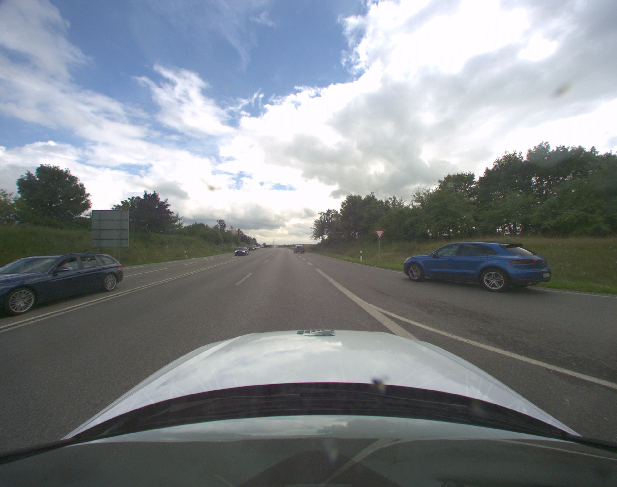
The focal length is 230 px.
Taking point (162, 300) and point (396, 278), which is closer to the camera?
point (162, 300)

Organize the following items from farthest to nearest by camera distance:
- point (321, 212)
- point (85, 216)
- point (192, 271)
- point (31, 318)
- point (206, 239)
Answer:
1. point (206, 239)
2. point (321, 212)
3. point (85, 216)
4. point (192, 271)
5. point (31, 318)

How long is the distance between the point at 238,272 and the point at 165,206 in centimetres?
3058

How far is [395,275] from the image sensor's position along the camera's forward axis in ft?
37.0

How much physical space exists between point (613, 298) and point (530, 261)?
77.3 inches

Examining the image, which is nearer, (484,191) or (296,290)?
(296,290)

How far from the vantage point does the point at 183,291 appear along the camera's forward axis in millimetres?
8027

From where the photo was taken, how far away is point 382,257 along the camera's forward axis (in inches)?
914

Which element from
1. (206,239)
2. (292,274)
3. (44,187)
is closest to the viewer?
(292,274)

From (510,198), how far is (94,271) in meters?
33.6

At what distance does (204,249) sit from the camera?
49.6 meters

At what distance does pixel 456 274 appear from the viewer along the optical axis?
8.08 metres

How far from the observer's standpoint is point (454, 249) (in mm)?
8343

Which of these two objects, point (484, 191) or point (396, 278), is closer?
point (396, 278)

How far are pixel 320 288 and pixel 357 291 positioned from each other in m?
1.40

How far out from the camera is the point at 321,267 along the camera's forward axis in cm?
1565

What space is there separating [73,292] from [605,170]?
29.8m

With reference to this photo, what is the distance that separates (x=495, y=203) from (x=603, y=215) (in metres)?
11.4

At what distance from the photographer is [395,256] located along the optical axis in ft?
71.5

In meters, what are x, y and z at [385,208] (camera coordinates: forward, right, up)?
(43.08, 13.58, 6.12)

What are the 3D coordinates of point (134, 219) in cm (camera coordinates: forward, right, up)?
(4082, -3154, 398)

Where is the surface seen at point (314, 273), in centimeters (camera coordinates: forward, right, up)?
(1245, 10, -165)

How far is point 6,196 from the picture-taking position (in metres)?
24.0
